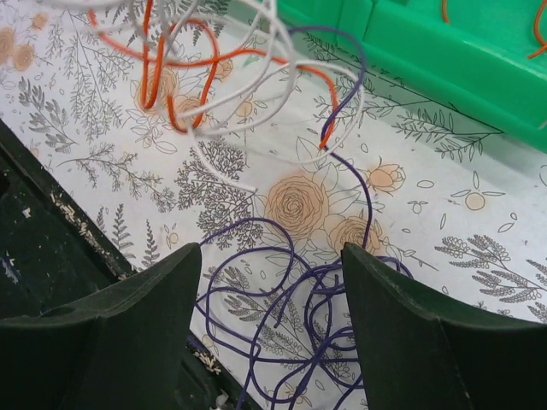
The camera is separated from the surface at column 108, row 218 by 26.0 cm.
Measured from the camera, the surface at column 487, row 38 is 17.8 cm away.
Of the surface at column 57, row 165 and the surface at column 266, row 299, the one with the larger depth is the surface at column 57, row 165.
